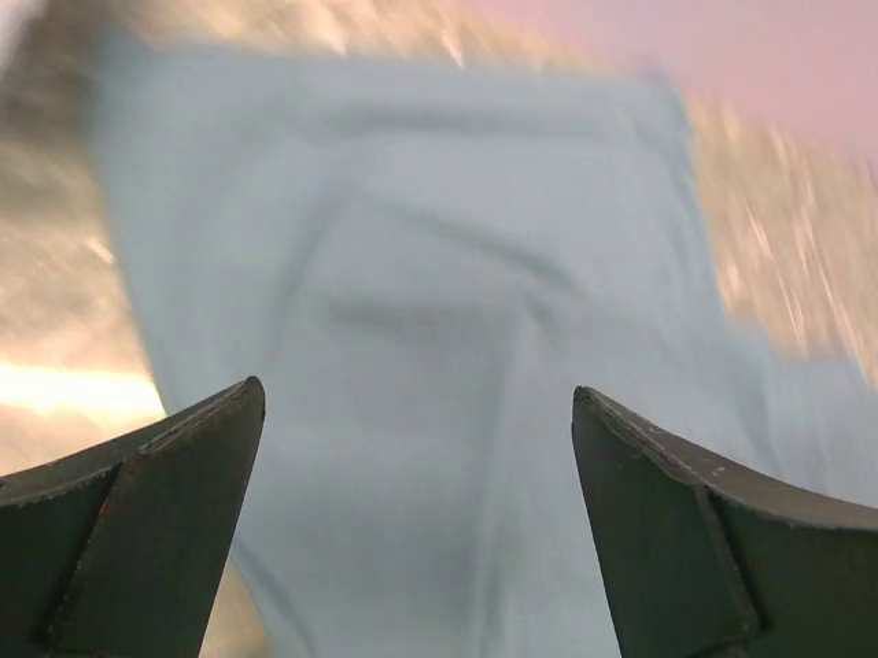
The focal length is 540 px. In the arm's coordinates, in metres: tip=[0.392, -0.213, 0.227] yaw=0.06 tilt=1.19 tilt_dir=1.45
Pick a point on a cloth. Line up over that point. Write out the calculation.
Cloth: at (431, 247)
Spot straight below the gripper: (290, 440)
Offset right in the picture ≈ 0.090 m
Offset up in the picture ≈ 0.145 m
Picture right, in the arm's axes = (cos(yaw), sin(yaw)) = (cos(0.06), sin(0.06)) = (0.998, 0.060)
Picture up, in the arm's axes = (-sin(yaw), cos(yaw)) = (-0.060, 0.998)
Move = offset right × picture right + offset up × picture up = 0.090 × (0.998, 0.060) + 0.145 × (-0.060, 0.998) = (0.081, 0.150) m
Target = tip + move = (0.392, -0.213) + (0.081, 0.150) = (0.473, -0.063) m
Distance to move = √(0.081² + 0.150²) = 0.170 m
Lined up before moving (within 0.02 m)? 0.170 ≥ 0.02, so no
